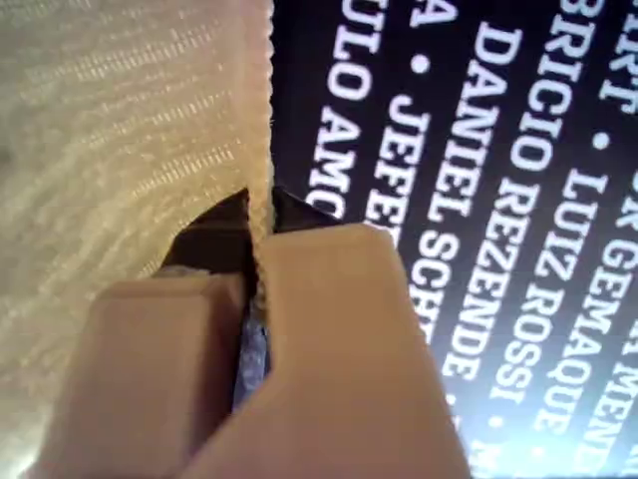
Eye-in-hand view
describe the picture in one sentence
A close-up of two tan gripper fingers at the edge of a pale yellow textured fabric, next to a black surface printed with names in white capital letters.

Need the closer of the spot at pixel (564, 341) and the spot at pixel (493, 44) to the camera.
the spot at pixel (493, 44)

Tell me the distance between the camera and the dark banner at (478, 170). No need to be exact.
356 mm

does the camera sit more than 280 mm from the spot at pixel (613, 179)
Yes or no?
yes

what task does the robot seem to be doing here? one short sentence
It seems to be handling a piece of fabric by its edge.

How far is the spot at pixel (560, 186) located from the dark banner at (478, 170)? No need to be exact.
59 mm

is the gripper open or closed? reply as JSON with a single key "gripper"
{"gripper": "closed"}

